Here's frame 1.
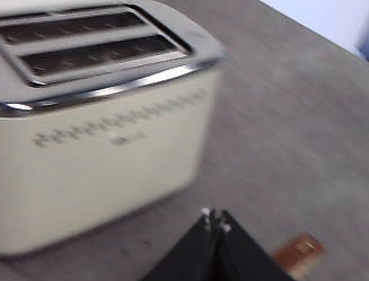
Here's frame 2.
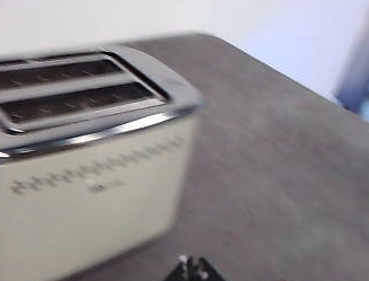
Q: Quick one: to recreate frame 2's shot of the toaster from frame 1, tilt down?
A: no
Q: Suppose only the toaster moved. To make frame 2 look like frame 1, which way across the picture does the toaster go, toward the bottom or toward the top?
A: toward the top
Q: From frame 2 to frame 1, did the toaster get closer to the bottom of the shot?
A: no
